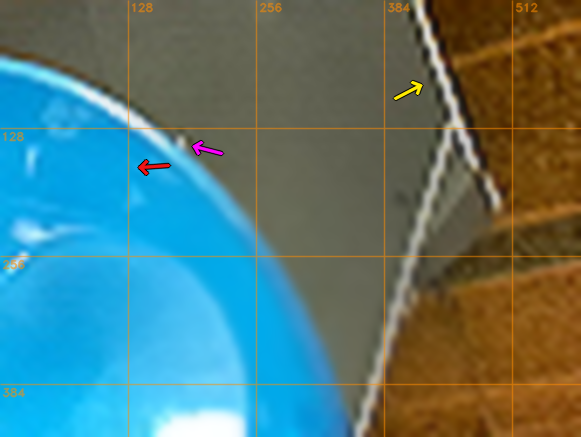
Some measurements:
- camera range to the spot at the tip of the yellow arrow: 38.6 cm.
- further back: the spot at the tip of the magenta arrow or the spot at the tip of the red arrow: The spot at the tip of the magenta arrow.
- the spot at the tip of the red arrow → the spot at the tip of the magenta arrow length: 25.6 cm.
